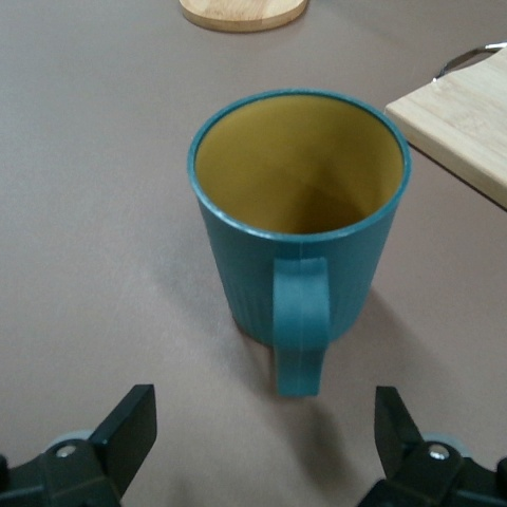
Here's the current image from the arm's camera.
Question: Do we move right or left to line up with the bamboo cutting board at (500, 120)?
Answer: right

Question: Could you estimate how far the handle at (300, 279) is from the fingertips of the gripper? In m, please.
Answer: 0.066 metres

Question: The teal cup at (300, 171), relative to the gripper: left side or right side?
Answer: right

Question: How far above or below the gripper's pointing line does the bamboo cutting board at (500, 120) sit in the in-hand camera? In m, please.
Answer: 0.150 metres up

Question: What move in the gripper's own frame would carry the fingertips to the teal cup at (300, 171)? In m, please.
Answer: 0.015 metres right / 0.102 metres up / 0.057 metres forward

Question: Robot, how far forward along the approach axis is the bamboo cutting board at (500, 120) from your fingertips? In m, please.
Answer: 0.145 metres

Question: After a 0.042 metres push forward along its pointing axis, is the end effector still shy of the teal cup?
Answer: yes

